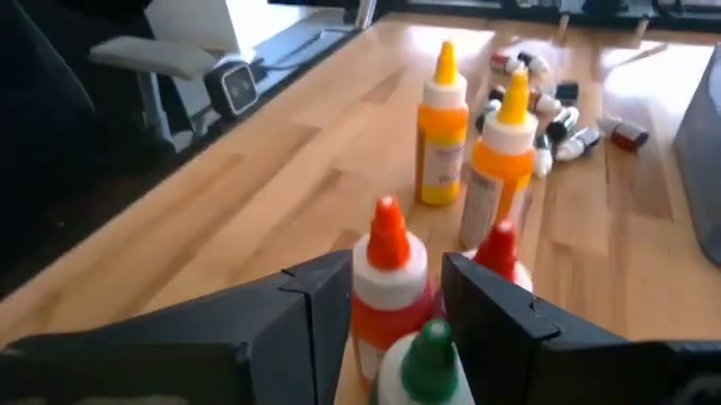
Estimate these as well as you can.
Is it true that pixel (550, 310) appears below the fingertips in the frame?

Yep

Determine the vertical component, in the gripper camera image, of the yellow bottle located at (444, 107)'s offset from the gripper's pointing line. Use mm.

31 up

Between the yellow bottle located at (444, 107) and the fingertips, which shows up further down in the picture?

The fingertips

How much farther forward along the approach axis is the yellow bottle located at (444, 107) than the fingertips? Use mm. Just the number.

144

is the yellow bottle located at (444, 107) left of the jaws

Nope

